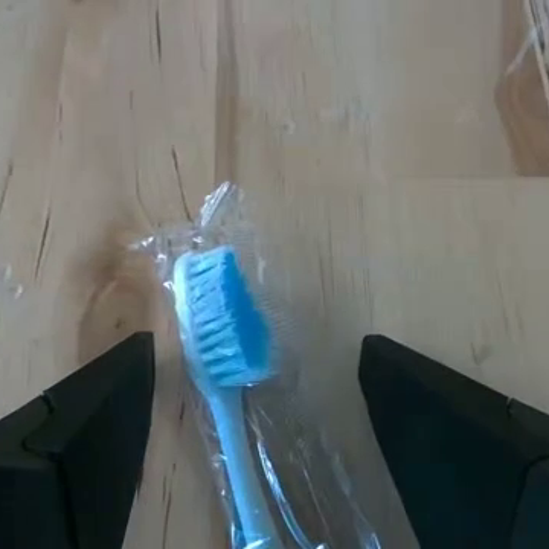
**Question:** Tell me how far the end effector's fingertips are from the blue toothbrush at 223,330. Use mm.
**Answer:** around 15 mm

